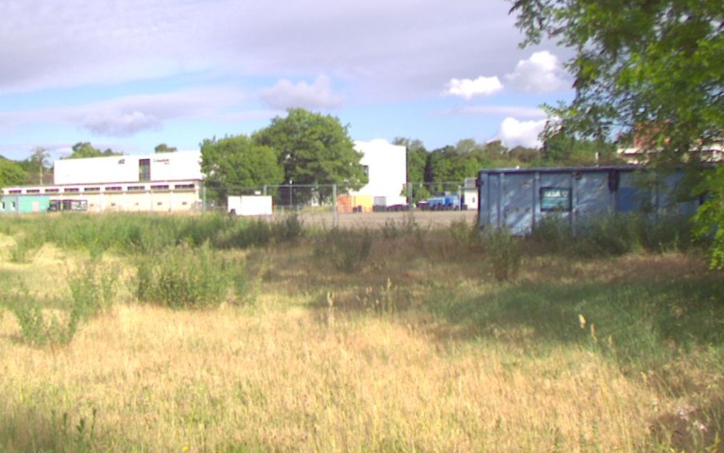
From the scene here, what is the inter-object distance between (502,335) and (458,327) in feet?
1.91

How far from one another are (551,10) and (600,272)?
4.70 meters

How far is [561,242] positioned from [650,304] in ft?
25.7

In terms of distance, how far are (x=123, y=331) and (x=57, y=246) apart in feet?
51.3

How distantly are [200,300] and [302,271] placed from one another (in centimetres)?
557

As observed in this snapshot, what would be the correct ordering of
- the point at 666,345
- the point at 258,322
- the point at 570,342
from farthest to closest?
the point at 258,322 > the point at 570,342 > the point at 666,345

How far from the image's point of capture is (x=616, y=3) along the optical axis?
873 centimetres

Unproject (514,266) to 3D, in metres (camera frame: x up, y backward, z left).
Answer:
(-0.57, -12.85, -2.22)

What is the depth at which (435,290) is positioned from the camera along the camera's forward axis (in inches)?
484

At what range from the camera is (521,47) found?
28.9 feet

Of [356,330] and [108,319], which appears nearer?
[356,330]

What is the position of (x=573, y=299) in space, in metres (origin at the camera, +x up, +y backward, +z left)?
(-0.79, -9.88, -2.35)

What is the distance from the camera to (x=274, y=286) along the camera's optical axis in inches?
553

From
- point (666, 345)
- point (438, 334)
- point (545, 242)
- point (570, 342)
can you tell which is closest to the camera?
point (666, 345)

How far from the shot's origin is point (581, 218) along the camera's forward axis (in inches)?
691

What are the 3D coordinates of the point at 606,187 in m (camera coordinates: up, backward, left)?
(0.77, -17.36, -4.77)

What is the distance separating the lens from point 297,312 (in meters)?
9.58

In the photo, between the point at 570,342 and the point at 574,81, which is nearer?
the point at 570,342

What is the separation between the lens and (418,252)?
55.5 feet

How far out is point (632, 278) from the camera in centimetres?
1088

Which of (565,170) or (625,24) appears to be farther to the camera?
(565,170)

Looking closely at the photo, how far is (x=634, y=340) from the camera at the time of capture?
7.53 meters

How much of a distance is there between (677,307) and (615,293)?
4.35 ft
